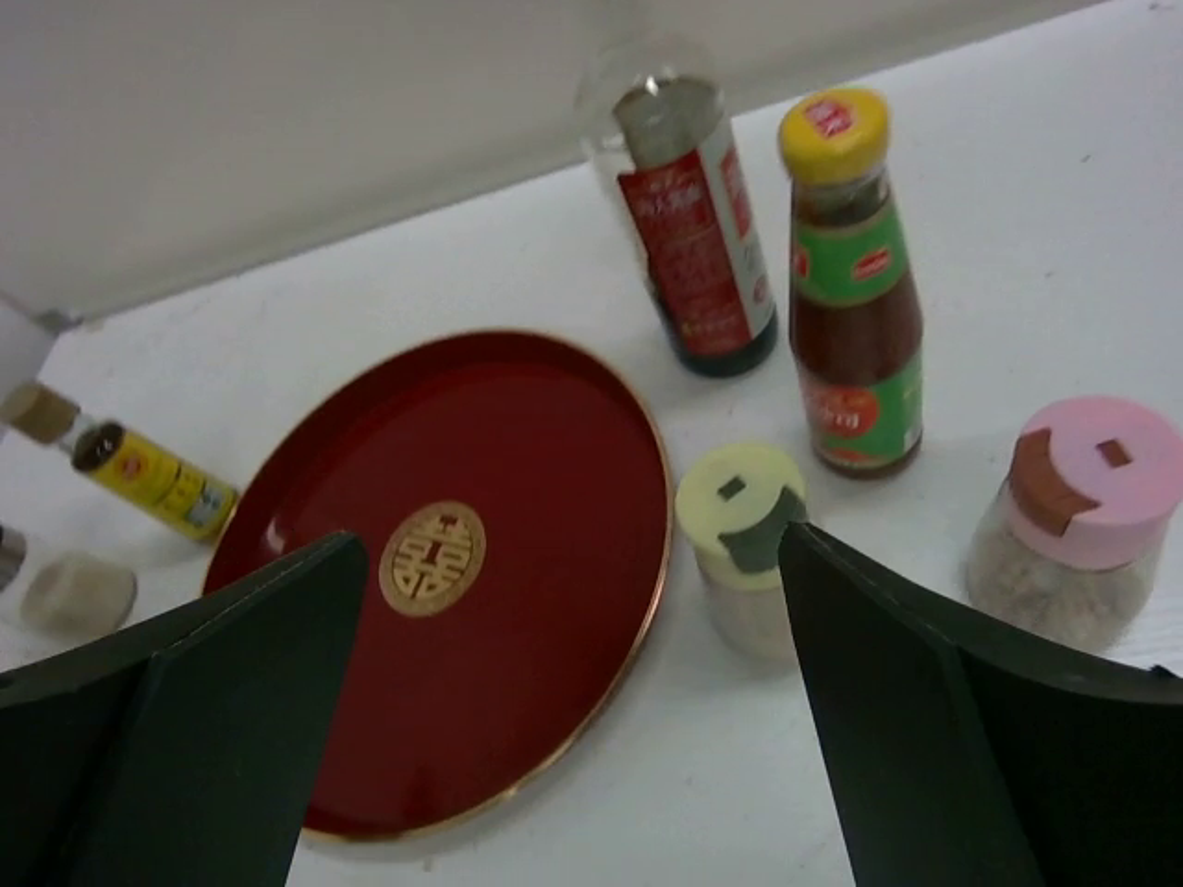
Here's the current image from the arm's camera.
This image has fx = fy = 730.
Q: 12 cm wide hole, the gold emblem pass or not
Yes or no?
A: Yes
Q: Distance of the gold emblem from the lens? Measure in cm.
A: 42.3 cm.
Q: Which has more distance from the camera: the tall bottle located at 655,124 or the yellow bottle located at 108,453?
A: The farther one is the yellow bottle.
